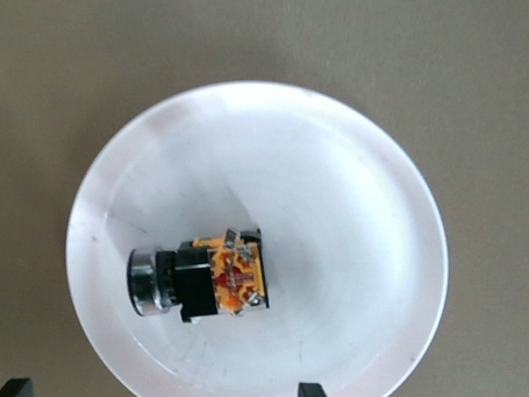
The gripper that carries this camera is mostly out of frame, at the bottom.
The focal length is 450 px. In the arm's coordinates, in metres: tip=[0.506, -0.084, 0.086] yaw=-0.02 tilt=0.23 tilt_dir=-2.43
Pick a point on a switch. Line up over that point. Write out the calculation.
Switch: at (199, 276)
Where the gripper would land: (195, 322)
Gap right in the image ≈ 0.003 m
Gap up in the image ≈ 0.024 m
Image right, in the arm's axes = (cos(yaw), sin(yaw)) = (cos(-0.02), sin(-0.02)) = (1.000, -0.020)
Image up, in the arm's axes = (-sin(yaw), cos(yaw)) = (0.020, 1.000)
Move = gap right * image right + gap up * image up = 0.003 * (1.000, -0.020) + 0.024 * (0.020, 1.000) = (0.003, 0.024) m
Target = tip + move = (0.506, -0.084) + (0.003, 0.024) = (0.509, -0.060) m
Distance to move = sqrt(0.003^2 + 0.024^2) = 0.024 m
Lined up before the move (within 0.02 m)? 0.024 >= 0.02, so no
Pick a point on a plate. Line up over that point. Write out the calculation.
Plate: at (349, 182)
Where the gripper would land: (195, 322)
Gap right in the image ≈ 0.070 m
Gap up in the image ≈ 0.065 m
Image right, in the arm's axes = (cos(yaw), sin(yaw)) = (cos(-0.02), sin(-0.02)) = (1.000, -0.020)
Image up, in the arm's axes = (-sin(yaw), cos(yaw)) = (0.020, 1.000)
Move = gap right * image right + gap up * image up = 0.070 * (1.000, -0.020) + 0.065 * (0.020, 1.000) = (0.071, 0.064) m
Target = tip + move = (0.506, -0.084) + (0.071, 0.064) = (0.577, -0.020) m
Distance to move = sqrt(0.071^2 + 0.064^2) = 0.096 m
Lined up before the move (within 0.02 m)? 0.096 >= 0.02, so no
